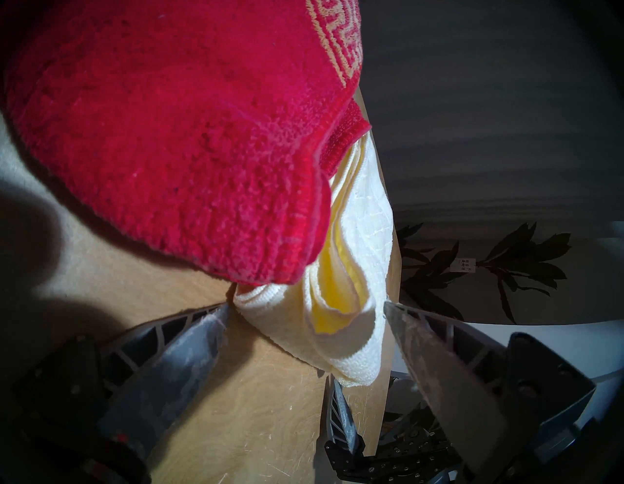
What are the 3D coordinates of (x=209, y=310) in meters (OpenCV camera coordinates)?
(-0.041, 0.030, 0.097)

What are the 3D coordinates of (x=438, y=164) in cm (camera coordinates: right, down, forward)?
(58.2, -34.1, 100.6)

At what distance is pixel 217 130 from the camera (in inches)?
2.38

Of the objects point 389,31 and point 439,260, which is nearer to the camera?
point 389,31

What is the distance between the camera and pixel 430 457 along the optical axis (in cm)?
17.9

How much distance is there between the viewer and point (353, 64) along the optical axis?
0.121 m

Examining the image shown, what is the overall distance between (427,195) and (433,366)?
127.0 cm

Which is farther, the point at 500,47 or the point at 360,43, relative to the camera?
the point at 500,47

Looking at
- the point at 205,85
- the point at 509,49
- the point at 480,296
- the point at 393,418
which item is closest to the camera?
the point at 205,85

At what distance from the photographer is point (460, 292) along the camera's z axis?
1.214m

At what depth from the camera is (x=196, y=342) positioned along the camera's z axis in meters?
0.078

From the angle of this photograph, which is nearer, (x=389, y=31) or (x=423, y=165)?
(x=389, y=31)

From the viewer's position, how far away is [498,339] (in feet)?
2.371

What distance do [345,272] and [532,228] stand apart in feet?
5.073

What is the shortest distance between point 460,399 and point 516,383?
0.019 meters

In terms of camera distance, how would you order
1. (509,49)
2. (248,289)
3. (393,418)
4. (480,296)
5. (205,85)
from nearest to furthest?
(205,85) < (248,289) < (509,49) < (393,418) < (480,296)

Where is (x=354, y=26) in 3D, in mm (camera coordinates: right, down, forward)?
(27, -123, 117)

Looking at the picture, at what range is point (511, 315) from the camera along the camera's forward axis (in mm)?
1071

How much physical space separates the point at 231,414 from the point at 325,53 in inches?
7.54

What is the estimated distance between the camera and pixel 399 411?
97.0 centimetres

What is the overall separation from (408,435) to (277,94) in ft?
1.045

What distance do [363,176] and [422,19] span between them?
79.9 cm

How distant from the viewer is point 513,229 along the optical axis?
1.201 meters
